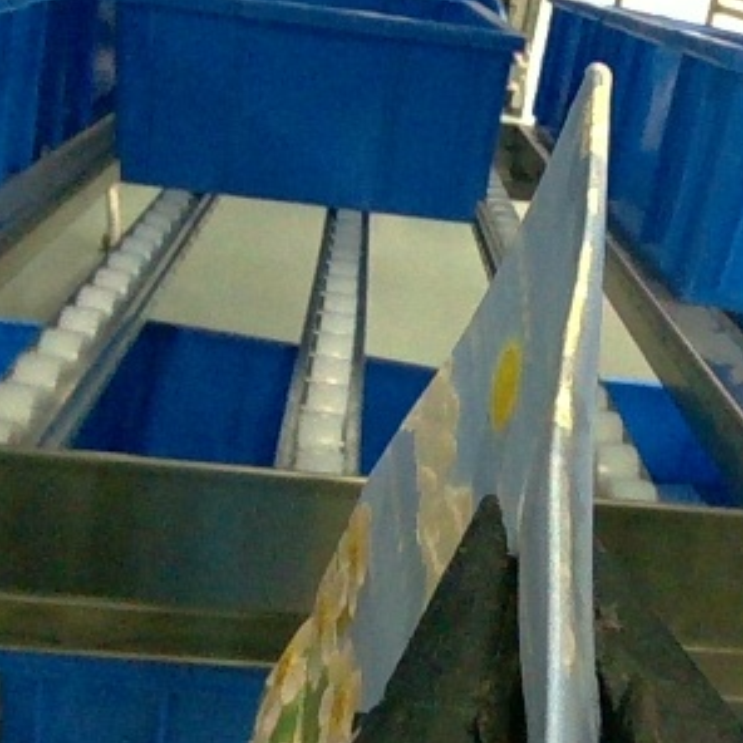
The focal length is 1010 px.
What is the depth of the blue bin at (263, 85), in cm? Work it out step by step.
Physical size ≈ 30.2 cm
Opposite edges: (119, 68), (498, 114)
Size in pixels = √((498 - 119)² + (114 - 68)²) = 382 px
Distance = focal length × physical size / size in pixels = 1010 × 30.2 / 382 = 79.8 cm
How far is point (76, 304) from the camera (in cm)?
61.6
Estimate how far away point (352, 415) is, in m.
0.544
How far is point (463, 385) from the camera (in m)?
0.131
